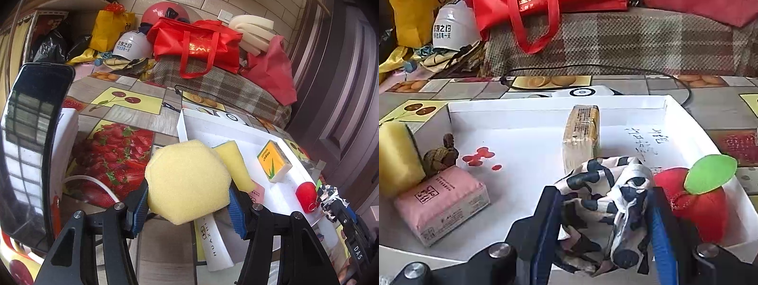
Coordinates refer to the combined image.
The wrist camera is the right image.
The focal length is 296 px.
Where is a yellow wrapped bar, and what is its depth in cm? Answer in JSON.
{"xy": [580, 136], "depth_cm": 24.4}
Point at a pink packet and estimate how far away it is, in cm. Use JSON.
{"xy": [443, 208], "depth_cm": 19.1}
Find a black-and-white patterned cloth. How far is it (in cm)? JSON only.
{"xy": [607, 215], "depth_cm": 11.2}
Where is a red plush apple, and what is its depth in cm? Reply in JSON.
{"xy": [697, 201], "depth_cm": 17.9}
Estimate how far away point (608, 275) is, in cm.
14.6
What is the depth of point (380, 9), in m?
0.870
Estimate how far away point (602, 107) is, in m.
0.368
